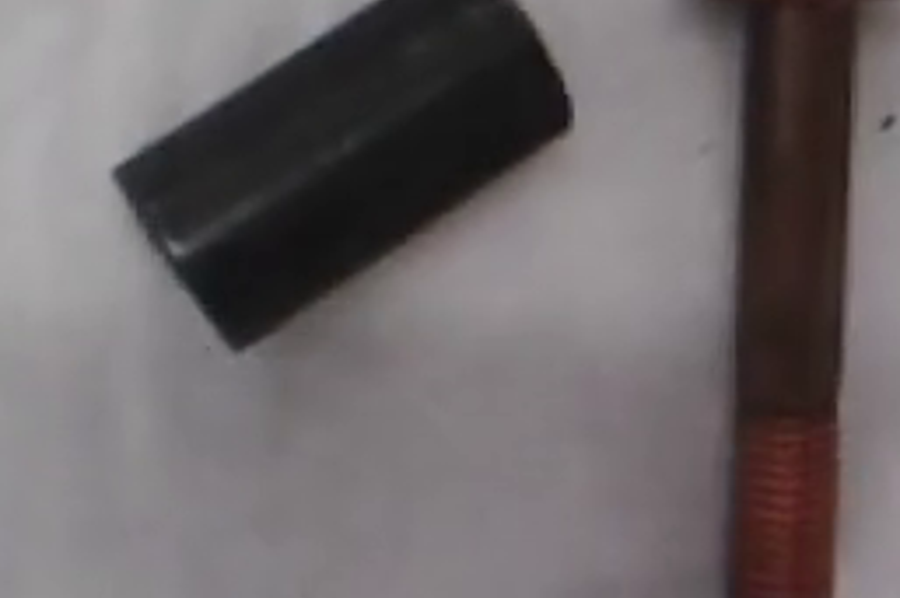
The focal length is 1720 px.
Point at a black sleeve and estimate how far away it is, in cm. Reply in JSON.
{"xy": [348, 148], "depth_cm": 13.6}
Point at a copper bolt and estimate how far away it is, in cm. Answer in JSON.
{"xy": [793, 260], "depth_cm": 15.4}
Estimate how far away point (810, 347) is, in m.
0.155
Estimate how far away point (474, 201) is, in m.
0.154
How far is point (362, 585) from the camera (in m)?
0.154
